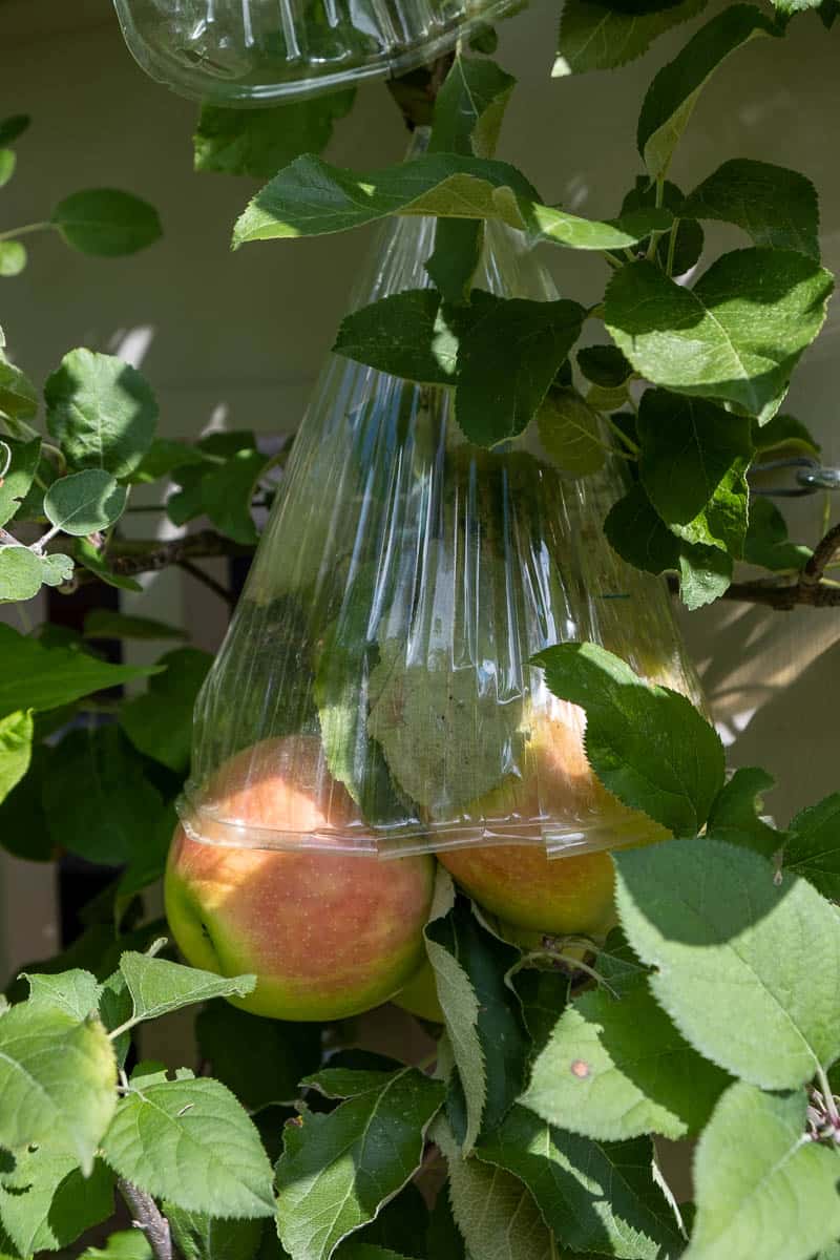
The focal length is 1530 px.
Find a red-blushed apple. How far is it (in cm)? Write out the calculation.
Location: (296, 895)
Edges: (215, 779), (374, 1006)
Size in pixels = sqrt((374 - 215)^2 + (1006 - 779)^2) = 277 px
Actual size ≈ 8.2 cm
Distance = focal length * actual size / size in pixels = 1530 * 8.2 / 277 = 45.3 cm
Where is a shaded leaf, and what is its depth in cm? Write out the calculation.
Location: (639, 736)
Edges: (560, 645), (708, 814)
Size in pixels = sqrt((708 - 560)^2 + (814 - 645)^2) = 225 px
Actual size ≈ 6.0 cm
Distance = focal length * actual size / size in pixels = 1530 * 6.0 / 225 = 40.8 cm
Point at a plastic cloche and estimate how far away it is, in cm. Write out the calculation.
Location: (422, 626)
Edges: (382, 853), (492, 228)
Size in pixels = sqrt((492 - 382)^2 + (853 - 228)^2) = 635 px
Actual size ≈ 19.5 cm
Distance = focal length * actual size / size in pixels = 1530 * 19.5 / 635 = 47.0 cm
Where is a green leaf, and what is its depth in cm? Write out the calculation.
Location: (382, 196)
Edges: (246, 209), (528, 184)
Size in pixels = sqrt((528 - 246)^2 + (209 - 184)^2) = 283 px
Actual size ≈ 7.0 cm
Distance = focal length * actual size / size in pixels = 1530 * 7.0 / 283 = 37.8 cm
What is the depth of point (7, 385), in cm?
49.7
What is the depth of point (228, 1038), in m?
0.552
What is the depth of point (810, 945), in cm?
34.8
